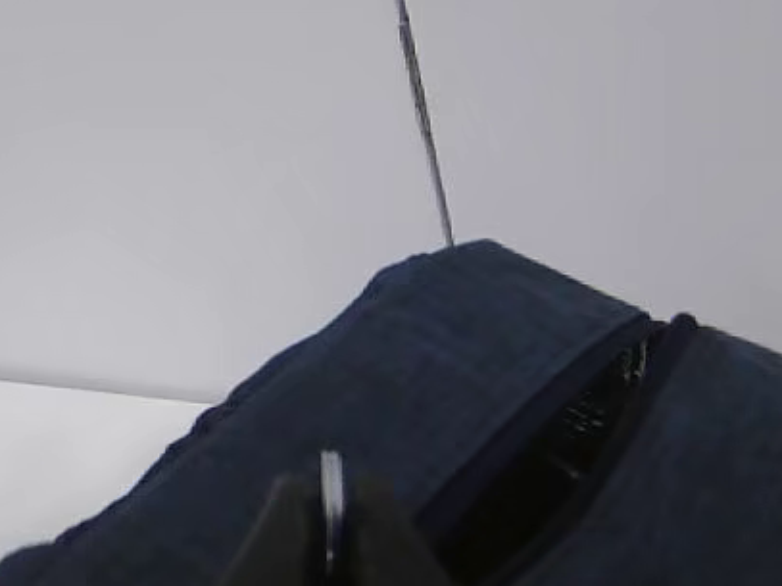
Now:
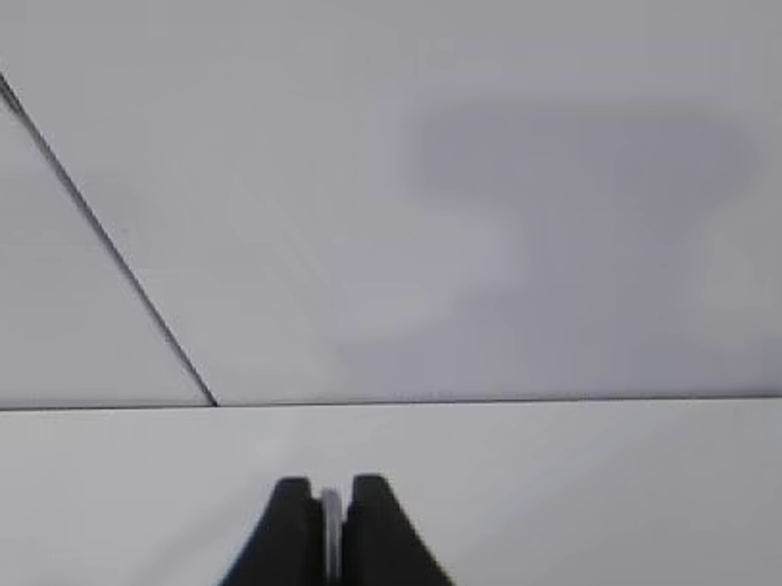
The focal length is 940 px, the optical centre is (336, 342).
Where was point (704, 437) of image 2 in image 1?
out of view
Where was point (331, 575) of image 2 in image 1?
on the gripper
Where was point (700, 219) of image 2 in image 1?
out of view
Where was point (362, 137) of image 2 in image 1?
[680, 167]
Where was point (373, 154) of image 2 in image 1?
[686, 184]
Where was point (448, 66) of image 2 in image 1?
[762, 108]
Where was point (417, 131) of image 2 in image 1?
[727, 164]
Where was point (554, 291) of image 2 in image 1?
out of view
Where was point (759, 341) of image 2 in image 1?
out of view
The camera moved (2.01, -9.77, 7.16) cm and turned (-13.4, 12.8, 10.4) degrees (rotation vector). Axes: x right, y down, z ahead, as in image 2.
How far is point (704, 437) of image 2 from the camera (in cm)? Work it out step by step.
Same point in image 1: out of view, so can't triangulate
Depth ≈ 34.0 cm
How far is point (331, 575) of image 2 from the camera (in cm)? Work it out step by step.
Same point in image 1: it moves with the camera, so can't triangulate
Depth ≈ 10.6 cm
